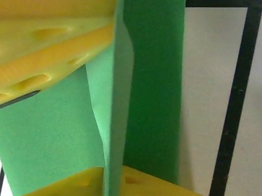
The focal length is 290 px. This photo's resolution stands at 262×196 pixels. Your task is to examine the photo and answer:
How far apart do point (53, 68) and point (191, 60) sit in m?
0.05

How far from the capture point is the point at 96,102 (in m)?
0.11

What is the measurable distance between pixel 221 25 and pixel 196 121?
0.03 m

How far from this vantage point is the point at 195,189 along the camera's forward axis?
0.09 metres

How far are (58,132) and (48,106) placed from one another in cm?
1.2

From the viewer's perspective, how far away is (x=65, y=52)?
0.06 metres

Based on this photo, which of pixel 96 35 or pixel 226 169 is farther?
pixel 226 169

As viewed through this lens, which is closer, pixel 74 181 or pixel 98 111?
pixel 74 181

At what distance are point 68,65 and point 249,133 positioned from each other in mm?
52

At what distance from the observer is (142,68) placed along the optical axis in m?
0.10

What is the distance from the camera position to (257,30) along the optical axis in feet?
0.27

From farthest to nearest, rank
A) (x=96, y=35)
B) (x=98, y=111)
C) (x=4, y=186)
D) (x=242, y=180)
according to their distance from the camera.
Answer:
(x=4, y=186)
(x=98, y=111)
(x=242, y=180)
(x=96, y=35)

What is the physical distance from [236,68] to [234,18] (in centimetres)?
1.5

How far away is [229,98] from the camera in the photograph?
8.4 cm

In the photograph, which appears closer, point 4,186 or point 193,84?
point 193,84

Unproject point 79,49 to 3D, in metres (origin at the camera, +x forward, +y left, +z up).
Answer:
(0.060, 0.011, 0.011)

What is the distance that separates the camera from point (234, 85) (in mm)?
84

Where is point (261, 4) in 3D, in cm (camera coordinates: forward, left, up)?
(8.2, -3.6, 2.6)

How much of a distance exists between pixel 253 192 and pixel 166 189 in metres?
0.02

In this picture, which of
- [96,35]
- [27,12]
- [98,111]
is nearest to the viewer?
[27,12]

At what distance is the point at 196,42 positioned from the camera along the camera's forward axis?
9.1 cm

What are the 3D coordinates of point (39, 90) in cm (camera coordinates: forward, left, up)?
(8.5, 2.8, 0.2)

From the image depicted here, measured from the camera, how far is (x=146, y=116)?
0.319 ft
